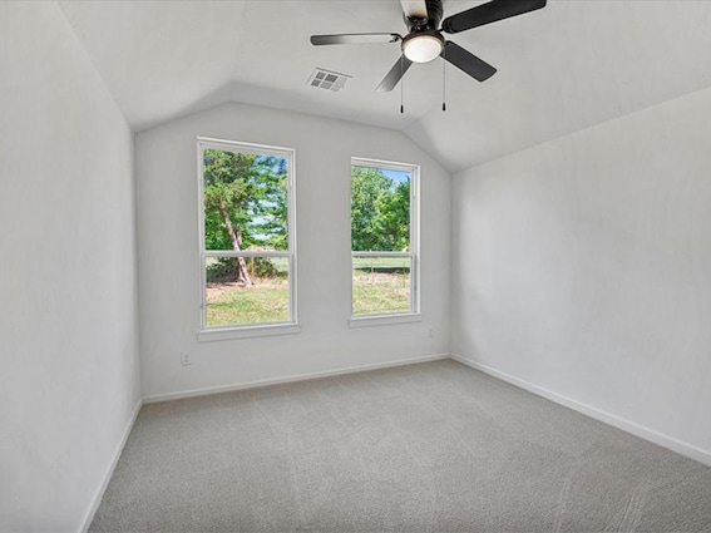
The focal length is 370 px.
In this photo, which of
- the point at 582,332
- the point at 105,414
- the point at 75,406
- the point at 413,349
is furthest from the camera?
the point at 413,349

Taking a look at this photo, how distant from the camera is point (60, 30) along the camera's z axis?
1616 mm

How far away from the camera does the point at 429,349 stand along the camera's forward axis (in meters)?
4.57

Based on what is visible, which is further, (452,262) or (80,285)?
(452,262)

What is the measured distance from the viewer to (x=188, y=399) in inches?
136

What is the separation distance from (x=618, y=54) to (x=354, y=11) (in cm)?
171

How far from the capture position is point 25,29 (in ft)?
4.39

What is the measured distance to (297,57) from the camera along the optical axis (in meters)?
2.82

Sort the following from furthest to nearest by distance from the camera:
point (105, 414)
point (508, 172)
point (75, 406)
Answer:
point (508, 172), point (105, 414), point (75, 406)

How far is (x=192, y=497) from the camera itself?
2071 millimetres

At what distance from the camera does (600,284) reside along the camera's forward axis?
2.90 meters

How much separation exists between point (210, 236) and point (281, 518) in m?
2.56

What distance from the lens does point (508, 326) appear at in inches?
150

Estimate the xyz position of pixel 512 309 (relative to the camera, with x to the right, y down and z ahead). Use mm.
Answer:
(1626, 440, 3774)

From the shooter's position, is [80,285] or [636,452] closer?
[80,285]

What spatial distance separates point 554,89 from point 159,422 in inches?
158

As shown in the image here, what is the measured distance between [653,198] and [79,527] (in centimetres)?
382

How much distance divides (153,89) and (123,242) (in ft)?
3.63

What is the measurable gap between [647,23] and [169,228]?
12.4 feet

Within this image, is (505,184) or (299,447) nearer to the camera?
(299,447)

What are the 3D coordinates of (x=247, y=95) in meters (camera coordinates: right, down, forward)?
(-0.99, -1.57, 3.47)

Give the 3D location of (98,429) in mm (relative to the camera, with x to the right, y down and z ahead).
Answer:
(-1380, 878, 2065)

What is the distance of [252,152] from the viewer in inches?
149
